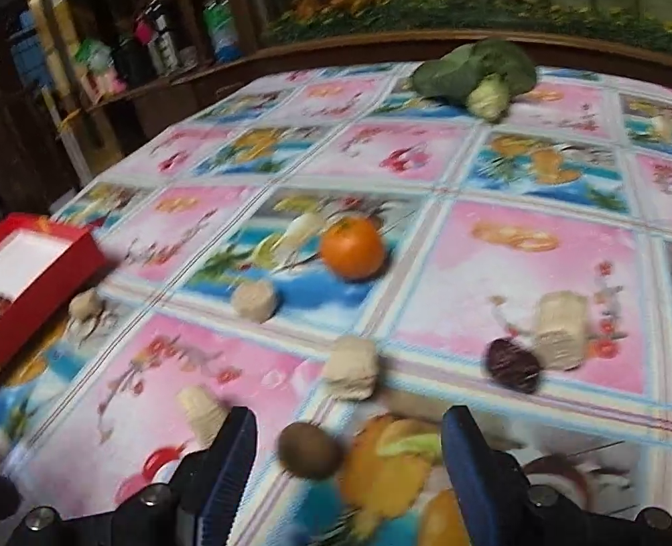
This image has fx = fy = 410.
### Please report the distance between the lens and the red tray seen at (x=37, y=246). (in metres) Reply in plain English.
From where the picture was taken, the red tray seen at (x=37, y=246) is about 0.352 m away.

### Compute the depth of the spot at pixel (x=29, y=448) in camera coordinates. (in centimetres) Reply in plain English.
The spot at pixel (x=29, y=448) appears at a camera distance of 17.0 cm.

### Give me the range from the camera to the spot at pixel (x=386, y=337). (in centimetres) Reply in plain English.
Measured from the camera, the spot at pixel (x=386, y=337) is 19.1 cm away.

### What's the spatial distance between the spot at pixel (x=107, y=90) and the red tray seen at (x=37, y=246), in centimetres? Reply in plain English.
The spot at pixel (x=107, y=90) and the red tray seen at (x=37, y=246) are 177.9 cm apart.

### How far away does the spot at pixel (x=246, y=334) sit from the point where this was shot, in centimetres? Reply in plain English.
In this image, the depth of the spot at pixel (x=246, y=334) is roughly 21.1 cm.

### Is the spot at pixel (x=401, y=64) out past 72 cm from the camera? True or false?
false

